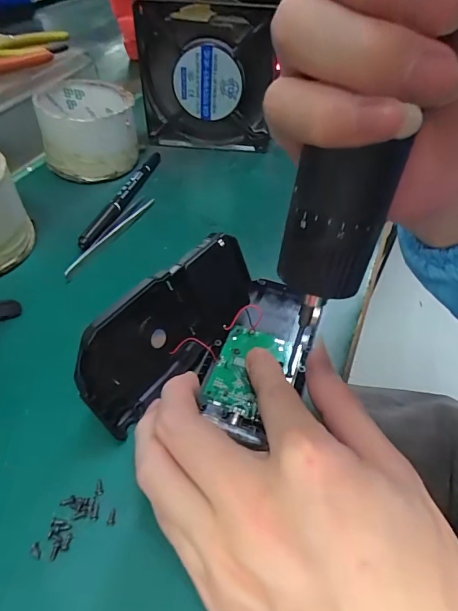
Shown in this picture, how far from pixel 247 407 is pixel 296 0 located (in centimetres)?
16.9

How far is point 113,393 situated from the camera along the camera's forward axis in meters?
0.194

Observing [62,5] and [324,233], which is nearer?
[324,233]

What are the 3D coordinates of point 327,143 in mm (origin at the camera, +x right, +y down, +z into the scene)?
(30, -49, 118)

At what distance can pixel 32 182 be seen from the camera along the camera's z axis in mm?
344

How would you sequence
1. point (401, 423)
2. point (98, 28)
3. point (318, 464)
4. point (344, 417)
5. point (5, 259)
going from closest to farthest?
point (318, 464) < point (344, 417) < point (5, 259) < point (401, 423) < point (98, 28)

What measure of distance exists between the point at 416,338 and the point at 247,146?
0.263 meters

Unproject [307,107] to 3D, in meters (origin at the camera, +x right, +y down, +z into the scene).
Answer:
(0.023, -0.058, 0.116)

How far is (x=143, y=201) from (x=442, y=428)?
334 millimetres

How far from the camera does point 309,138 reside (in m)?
0.120

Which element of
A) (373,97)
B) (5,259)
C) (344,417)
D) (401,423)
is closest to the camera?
(373,97)

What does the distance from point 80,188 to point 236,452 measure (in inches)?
11.19

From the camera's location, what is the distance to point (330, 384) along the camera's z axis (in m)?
0.182

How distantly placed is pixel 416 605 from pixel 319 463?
0.049m

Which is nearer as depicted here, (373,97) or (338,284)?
(373,97)

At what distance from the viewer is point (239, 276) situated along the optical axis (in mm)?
238

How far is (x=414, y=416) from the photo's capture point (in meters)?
0.370

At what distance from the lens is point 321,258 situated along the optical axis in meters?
0.139

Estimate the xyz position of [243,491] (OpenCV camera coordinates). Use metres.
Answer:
(0.005, 0.066, 0.141)

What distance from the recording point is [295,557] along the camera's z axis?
5.08 inches

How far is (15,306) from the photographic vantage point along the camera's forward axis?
0.840 ft

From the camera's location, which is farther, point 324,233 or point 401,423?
point 401,423

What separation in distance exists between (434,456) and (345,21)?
13.26 inches
